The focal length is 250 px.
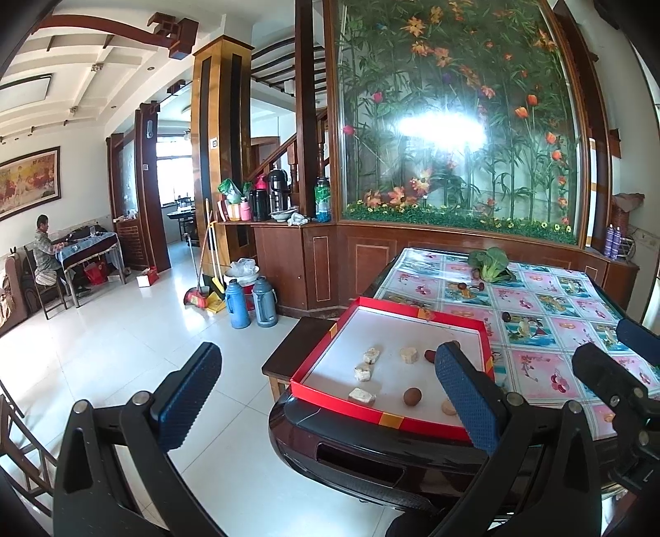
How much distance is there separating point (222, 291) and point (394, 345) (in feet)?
6.536

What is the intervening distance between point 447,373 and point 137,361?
6.337 ft

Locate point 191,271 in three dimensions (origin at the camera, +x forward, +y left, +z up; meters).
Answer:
(3.041, 1.802, 0.019)

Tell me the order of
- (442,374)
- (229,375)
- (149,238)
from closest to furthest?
(442,374)
(229,375)
(149,238)

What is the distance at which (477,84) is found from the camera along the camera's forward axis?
1.066m

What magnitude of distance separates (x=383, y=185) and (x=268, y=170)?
3.459ft

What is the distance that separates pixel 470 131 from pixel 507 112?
1.039 ft

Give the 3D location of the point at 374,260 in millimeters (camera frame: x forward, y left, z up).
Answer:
(1677, -318, 84)

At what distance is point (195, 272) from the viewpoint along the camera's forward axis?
2961 millimetres

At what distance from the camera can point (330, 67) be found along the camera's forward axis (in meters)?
1.339

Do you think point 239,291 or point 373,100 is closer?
point 373,100

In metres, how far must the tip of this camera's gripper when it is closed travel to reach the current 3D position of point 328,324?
0.868

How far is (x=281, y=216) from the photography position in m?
1.690

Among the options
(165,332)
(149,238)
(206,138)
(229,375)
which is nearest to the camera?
(229,375)

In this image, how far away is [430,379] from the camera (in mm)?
317

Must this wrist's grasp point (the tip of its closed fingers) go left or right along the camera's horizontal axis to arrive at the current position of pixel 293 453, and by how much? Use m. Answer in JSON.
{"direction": "left", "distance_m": 0.042}

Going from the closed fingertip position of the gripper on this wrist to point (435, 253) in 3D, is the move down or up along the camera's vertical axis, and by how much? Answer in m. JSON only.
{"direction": "up", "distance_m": 0.109}

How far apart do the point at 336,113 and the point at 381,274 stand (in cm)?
133.7

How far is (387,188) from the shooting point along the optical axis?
156.5 cm

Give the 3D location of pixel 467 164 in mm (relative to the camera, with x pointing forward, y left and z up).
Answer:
(1314, -882, 680)

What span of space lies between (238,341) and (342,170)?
1.378 m

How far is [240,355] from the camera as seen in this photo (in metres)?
1.498

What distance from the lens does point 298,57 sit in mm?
1360

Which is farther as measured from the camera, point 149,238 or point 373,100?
point 149,238

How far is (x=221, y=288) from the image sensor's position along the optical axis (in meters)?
2.096

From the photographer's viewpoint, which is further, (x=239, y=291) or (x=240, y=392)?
(x=239, y=291)

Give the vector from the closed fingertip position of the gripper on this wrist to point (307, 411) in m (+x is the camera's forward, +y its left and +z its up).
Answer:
(0.152, 0.025, -0.138)
